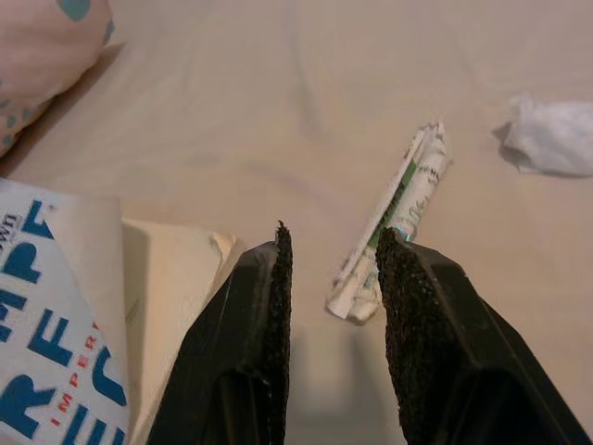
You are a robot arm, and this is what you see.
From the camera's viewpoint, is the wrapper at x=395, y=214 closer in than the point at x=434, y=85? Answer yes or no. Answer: Yes.
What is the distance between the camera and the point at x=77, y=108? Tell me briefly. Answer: That's 42 cm.
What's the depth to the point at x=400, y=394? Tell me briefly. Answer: I'd say 8 cm.
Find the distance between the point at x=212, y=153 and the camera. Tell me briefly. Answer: Depth: 30 cm.
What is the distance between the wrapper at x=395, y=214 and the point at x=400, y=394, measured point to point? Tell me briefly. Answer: The distance is about 14 cm.
